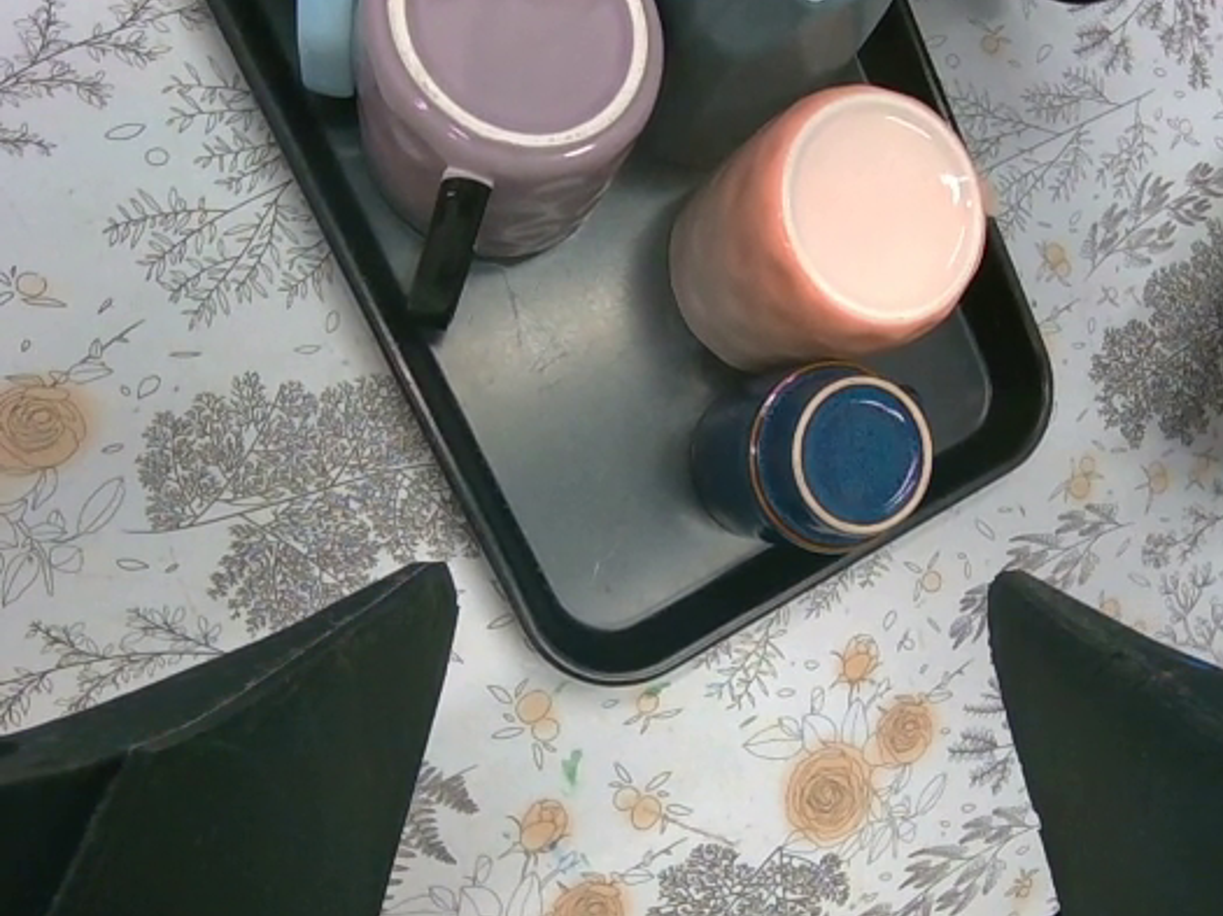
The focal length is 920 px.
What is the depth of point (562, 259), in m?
0.337
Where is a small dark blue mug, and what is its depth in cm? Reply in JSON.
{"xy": [809, 458], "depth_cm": 28.4}
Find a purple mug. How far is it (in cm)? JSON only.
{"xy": [509, 36], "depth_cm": 24.7}
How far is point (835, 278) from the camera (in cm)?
27.6
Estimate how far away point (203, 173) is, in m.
0.297
